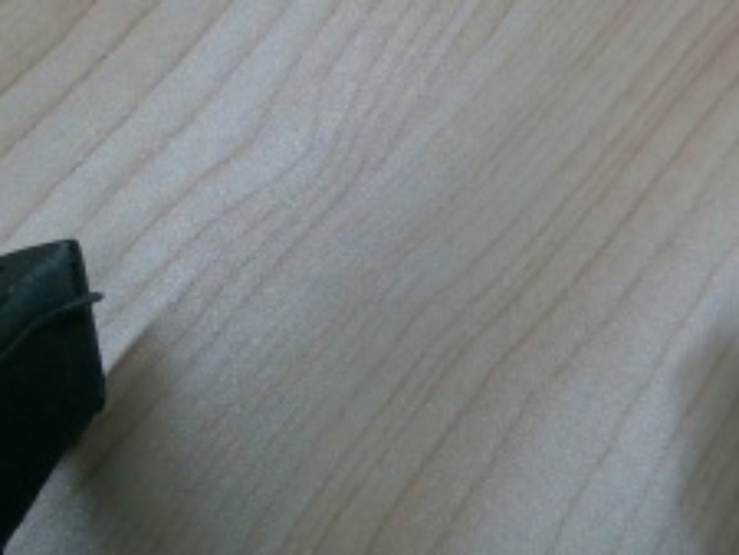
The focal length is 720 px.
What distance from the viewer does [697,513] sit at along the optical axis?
3.43 inches

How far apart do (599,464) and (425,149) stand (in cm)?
5.2

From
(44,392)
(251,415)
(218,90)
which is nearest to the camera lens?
(44,392)

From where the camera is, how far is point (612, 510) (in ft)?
0.288

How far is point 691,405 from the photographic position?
0.093m

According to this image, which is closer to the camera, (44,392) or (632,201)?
(44,392)

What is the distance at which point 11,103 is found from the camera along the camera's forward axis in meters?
0.115

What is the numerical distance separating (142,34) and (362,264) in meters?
0.056

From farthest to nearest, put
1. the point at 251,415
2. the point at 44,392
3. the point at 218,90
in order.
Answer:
the point at 218,90, the point at 251,415, the point at 44,392

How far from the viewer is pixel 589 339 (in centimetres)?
9.7

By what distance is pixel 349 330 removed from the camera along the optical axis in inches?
3.88

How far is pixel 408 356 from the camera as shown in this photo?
0.317ft

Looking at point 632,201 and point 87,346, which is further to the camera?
point 632,201

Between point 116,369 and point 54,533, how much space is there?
2.2 cm

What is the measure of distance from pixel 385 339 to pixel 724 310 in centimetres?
4.8

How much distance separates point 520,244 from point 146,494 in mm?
61

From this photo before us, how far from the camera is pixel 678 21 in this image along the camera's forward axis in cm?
11.9

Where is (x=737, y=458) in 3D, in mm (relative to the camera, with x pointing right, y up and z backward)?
(48, -23, -90)

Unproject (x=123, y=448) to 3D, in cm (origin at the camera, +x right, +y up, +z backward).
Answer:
(-3.2, -2.2, -9.3)

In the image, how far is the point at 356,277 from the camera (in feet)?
0.333

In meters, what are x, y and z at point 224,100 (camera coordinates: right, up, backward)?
(-0.023, 0.028, -0.114)

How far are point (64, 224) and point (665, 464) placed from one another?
9.0 centimetres

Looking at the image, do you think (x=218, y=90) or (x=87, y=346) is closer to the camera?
(x=87, y=346)
